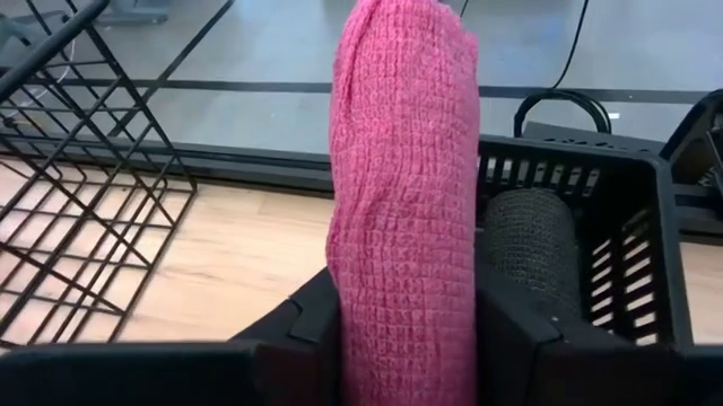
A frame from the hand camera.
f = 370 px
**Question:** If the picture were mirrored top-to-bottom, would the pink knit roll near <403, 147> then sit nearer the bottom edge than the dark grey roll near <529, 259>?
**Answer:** Yes.

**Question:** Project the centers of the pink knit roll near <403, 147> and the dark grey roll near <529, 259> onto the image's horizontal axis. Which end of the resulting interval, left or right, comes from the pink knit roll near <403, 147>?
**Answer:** Left.

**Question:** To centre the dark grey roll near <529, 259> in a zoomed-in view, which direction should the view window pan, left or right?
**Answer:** Right.

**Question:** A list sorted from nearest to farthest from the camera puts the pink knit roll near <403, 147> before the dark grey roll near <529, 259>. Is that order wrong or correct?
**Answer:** Correct.

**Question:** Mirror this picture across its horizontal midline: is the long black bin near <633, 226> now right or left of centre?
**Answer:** Right.

